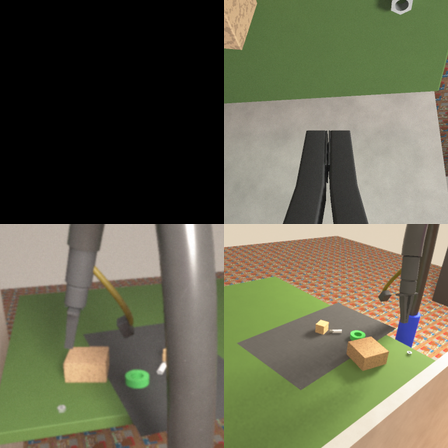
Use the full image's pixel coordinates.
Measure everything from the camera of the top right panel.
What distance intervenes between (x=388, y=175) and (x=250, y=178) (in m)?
0.231

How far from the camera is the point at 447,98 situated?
1841 mm

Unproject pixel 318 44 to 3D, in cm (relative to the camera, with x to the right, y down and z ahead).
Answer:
(-1.8, -7.0, 25.0)

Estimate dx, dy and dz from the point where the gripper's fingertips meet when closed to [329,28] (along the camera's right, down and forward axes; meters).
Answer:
(-0.002, -0.094, 0.112)

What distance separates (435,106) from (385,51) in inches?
7.43

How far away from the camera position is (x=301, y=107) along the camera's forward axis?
1.494 feet

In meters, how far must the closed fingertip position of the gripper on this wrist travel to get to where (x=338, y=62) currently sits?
0.172

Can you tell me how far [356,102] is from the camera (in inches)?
17.03

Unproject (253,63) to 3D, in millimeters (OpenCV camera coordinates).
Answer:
(-97, -58, 287)

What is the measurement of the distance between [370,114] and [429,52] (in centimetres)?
18.3

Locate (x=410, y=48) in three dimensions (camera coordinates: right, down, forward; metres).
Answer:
(0.076, -0.065, 0.245)

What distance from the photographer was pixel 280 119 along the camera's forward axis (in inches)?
17.86

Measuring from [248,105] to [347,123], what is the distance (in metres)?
0.211

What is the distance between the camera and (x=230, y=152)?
0.446 m

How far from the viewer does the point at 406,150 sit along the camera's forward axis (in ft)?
1.220

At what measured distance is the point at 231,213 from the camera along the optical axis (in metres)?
0.391

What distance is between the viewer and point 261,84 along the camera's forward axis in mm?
328

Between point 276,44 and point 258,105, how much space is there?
252 millimetres

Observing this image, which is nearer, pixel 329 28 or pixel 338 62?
pixel 329 28

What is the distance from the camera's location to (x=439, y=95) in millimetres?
1813
